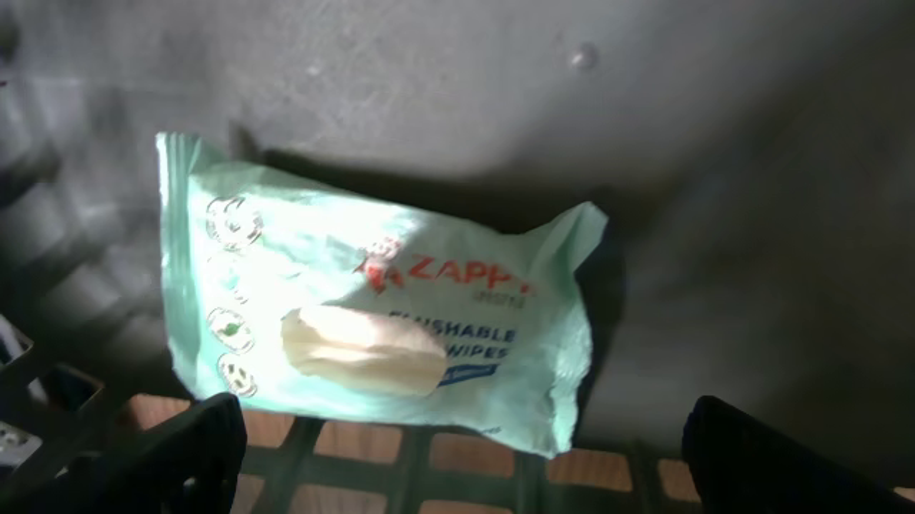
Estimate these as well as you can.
From the wrist camera view, how far is the packet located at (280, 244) from the fingertips, in cm?
Answer: I estimate 6.1 cm.
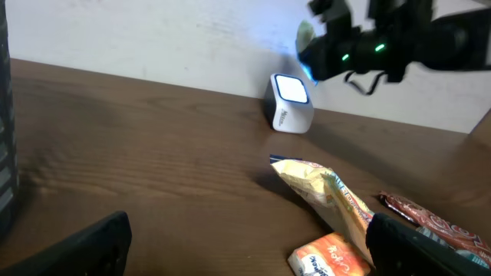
From the wrist camera view, how far is the red snack bar from the fingertips, in cm?
Answer: I estimate 42.6 cm.
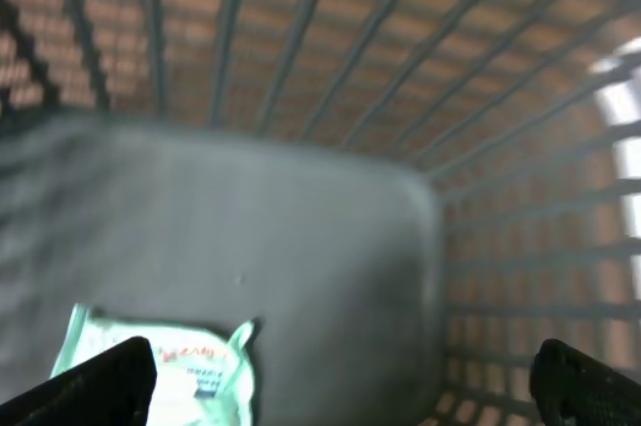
From the wrist camera view, how far is the basket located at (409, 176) from the fingertips, in cm?
Answer: I estimate 29.8 cm.
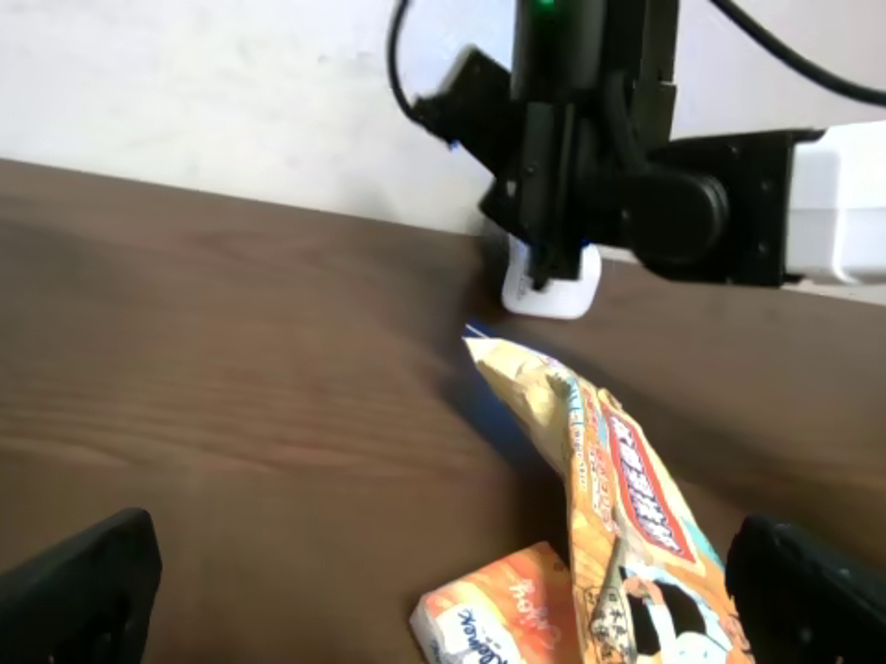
From the wrist camera view, how far is the packet located at (650, 602) from the fingertips, in cm?
Answer: I estimate 17.1 cm.
